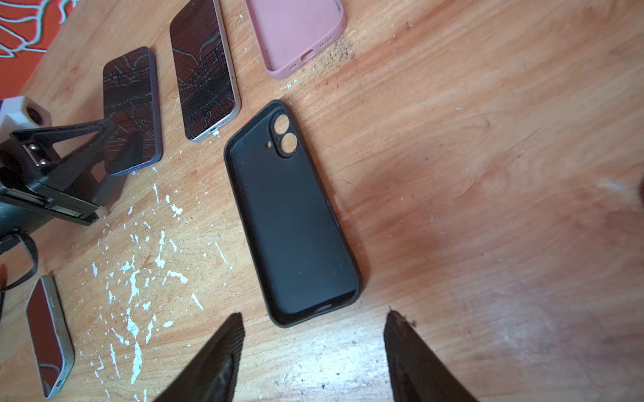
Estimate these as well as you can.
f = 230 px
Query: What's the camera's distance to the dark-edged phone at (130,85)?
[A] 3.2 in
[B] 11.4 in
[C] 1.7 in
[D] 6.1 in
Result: B
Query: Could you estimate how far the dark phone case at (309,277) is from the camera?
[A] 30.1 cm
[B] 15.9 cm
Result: B
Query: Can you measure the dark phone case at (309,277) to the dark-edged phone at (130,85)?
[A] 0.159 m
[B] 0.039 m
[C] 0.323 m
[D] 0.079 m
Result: C
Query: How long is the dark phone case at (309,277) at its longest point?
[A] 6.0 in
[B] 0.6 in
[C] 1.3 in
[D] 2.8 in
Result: A
